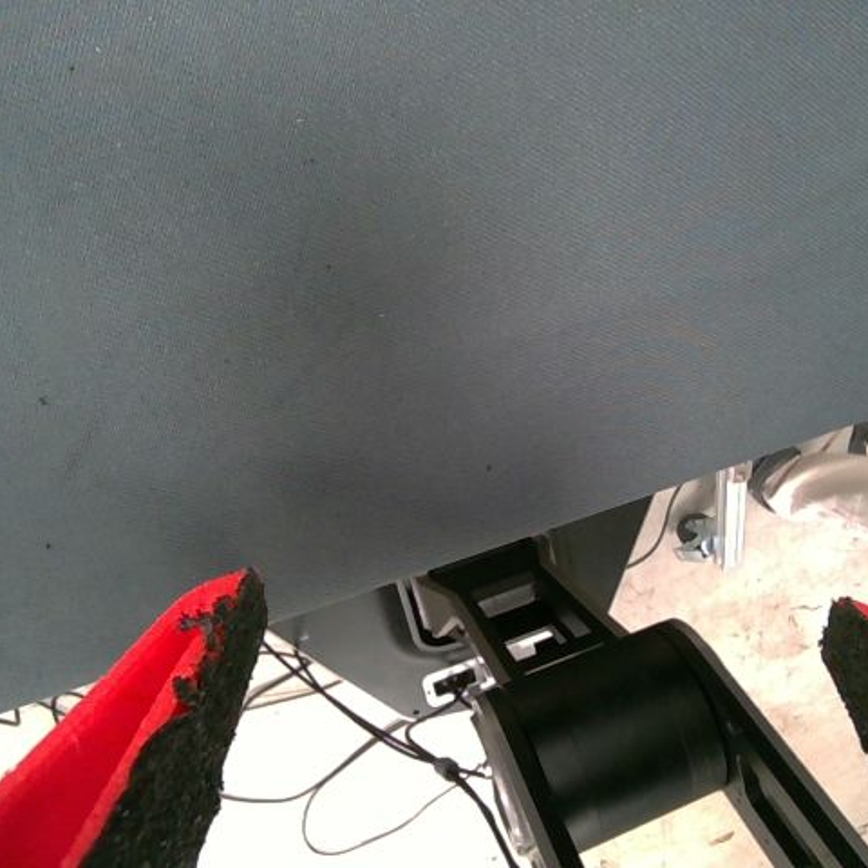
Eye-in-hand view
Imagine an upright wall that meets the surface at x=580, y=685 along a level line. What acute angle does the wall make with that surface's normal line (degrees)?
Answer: 86
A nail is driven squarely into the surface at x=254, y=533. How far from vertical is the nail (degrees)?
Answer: 0
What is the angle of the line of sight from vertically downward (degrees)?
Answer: 27
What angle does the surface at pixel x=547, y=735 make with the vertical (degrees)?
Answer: 26
